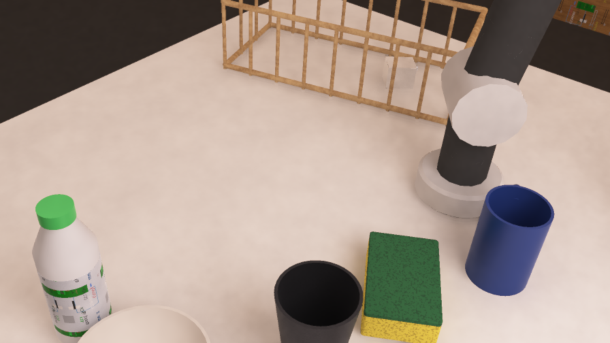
Relative to the camera, the block seen at <402, 72> sits at a depth of 975 mm.
Relative to the camera, the mug seen at <506, 243> sits at a depth of 619 mm.
Relative to the camera, the sponge seen at <402, 288> sits at a depth of 615 mm.
